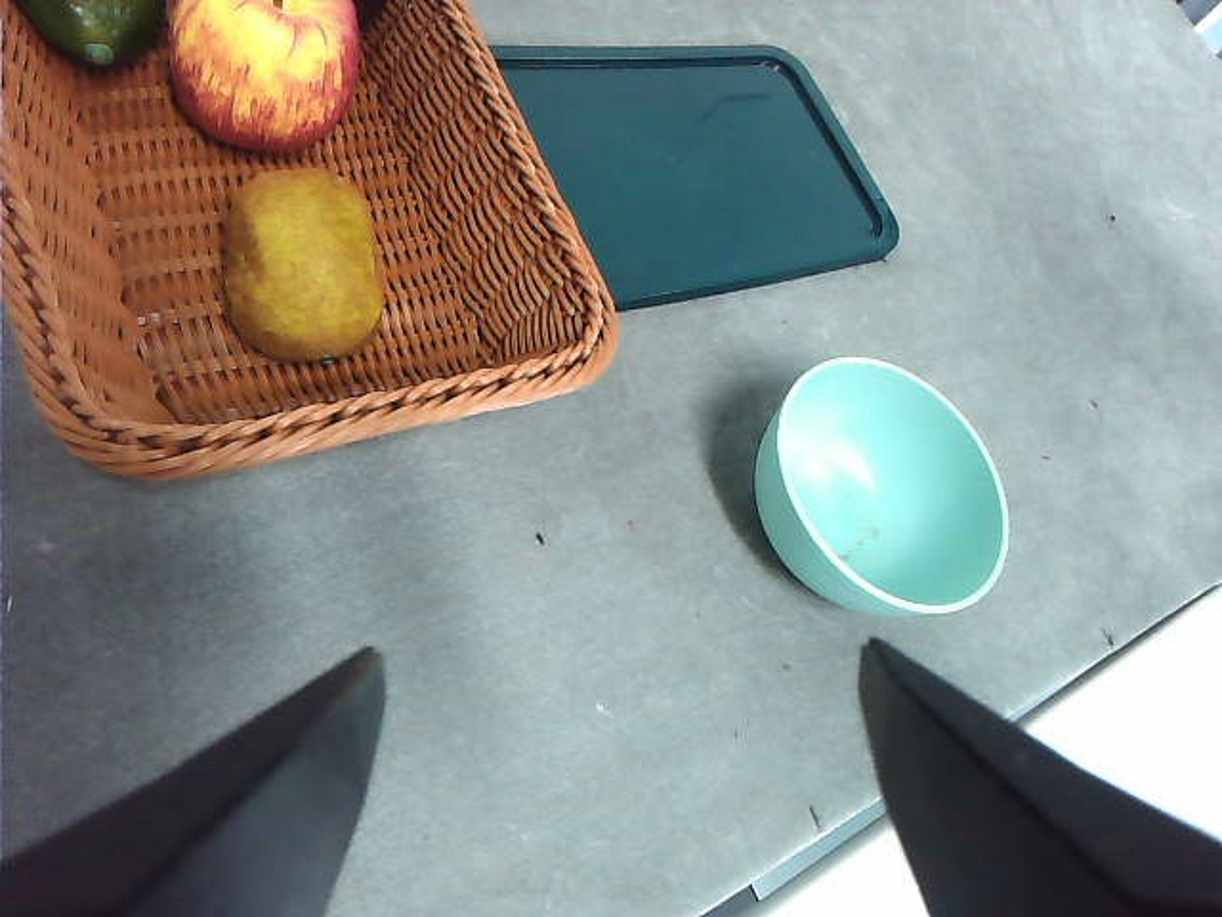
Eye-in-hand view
Query: Determine whether the golden oval fruit is narrower than 10cm. (yes/no)
Result: Yes
Query: Find the depth of the golden oval fruit.
Result: 30.2cm
Query: Please compare the tray and the apple and say which is nearer to the camera.
Result: The apple
Query: Can you measure the golden oval fruit @ (300, 264) to the tray @ (697, 172)?
Result: 26.1cm
